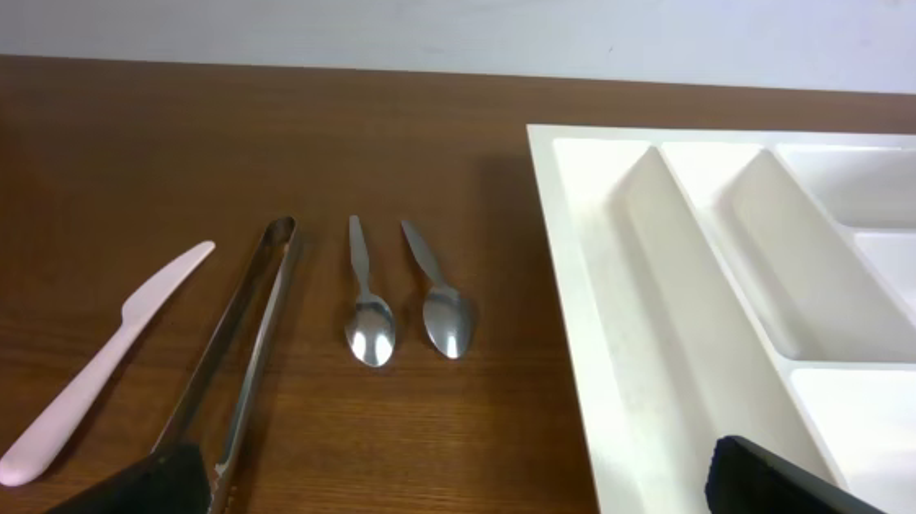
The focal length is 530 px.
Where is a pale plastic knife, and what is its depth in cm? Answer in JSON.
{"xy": [33, 451], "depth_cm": 23.9}
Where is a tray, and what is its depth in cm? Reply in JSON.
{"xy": [771, 265], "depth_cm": 35.5}
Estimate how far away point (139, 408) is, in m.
0.263
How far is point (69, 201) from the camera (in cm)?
38.8
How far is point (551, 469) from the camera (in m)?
0.247
